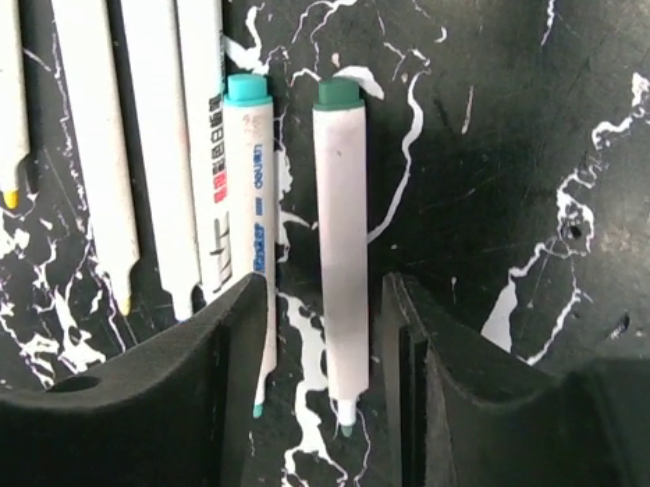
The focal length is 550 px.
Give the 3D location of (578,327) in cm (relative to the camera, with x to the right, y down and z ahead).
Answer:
(6.7, 2.2, 14.1)

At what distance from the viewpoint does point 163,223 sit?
16.6 cm

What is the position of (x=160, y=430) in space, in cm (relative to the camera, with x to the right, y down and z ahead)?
(-2.0, 2.3, 6.9)

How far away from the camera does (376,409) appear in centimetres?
17.7

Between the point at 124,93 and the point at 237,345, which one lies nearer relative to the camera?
the point at 237,345

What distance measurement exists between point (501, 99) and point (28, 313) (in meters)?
0.19

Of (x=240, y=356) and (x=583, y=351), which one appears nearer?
(x=240, y=356)

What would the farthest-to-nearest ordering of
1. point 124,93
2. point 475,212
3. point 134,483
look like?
point 124,93, point 475,212, point 134,483

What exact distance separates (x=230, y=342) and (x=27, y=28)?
0.12 metres

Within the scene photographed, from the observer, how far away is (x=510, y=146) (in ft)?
0.42

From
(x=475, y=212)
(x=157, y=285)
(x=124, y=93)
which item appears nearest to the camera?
(x=475, y=212)

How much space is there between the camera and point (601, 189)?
0.412ft

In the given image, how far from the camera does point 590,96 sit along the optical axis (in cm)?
11.8

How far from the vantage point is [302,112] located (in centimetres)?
14.5

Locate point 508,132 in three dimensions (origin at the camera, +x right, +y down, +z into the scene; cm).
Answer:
(4.4, -2.7, 12.8)

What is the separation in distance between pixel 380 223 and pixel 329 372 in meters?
0.05

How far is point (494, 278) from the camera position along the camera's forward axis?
14.5 cm

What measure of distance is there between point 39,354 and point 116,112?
119 mm

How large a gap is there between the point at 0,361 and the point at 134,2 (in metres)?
0.17

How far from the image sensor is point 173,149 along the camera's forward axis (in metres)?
0.16

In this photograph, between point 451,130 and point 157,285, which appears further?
point 157,285

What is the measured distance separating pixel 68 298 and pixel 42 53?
0.289ft

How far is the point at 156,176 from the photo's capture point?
0.523ft
